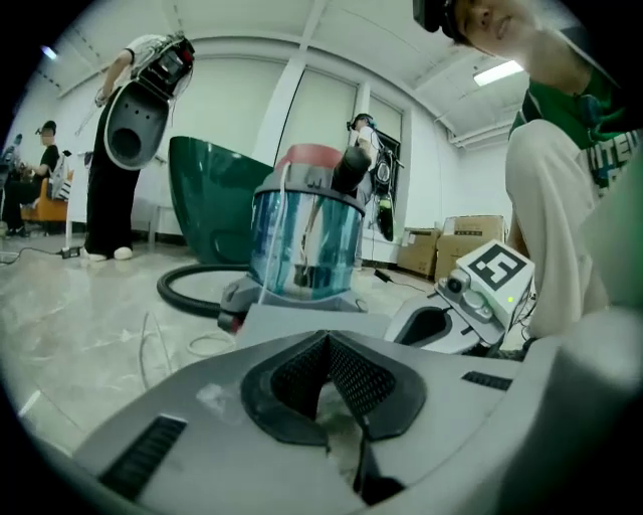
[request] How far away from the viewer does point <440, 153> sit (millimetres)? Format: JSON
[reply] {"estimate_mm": 1863}
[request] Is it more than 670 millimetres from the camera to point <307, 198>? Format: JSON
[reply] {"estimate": false}
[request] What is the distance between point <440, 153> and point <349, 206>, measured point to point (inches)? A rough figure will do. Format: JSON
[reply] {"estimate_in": 116}
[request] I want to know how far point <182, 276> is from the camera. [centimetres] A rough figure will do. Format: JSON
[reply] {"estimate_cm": 48}
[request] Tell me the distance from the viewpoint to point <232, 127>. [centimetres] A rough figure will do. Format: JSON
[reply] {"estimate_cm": 121}
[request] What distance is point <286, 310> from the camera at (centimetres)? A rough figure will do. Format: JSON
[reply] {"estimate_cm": 25}
